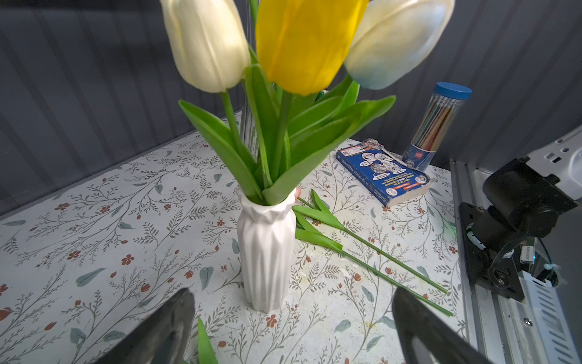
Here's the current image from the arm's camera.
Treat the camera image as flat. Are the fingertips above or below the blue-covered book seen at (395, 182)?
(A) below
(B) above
(A)
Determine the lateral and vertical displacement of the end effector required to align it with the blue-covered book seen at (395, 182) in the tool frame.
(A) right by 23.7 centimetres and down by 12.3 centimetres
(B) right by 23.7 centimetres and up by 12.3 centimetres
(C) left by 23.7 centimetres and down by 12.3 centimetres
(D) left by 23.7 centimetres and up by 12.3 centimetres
(A)
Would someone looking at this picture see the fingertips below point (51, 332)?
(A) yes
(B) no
(B)
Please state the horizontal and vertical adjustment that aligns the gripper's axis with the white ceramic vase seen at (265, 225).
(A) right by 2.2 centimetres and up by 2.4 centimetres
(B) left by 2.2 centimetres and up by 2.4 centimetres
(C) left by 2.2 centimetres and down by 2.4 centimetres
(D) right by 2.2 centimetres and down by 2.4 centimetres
(C)
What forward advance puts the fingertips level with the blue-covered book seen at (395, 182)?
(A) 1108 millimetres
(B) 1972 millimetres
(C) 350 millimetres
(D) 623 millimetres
(C)
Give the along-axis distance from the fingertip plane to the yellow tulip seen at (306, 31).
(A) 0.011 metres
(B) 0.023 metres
(A)
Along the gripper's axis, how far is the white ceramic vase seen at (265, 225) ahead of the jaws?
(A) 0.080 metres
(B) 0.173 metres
(A)
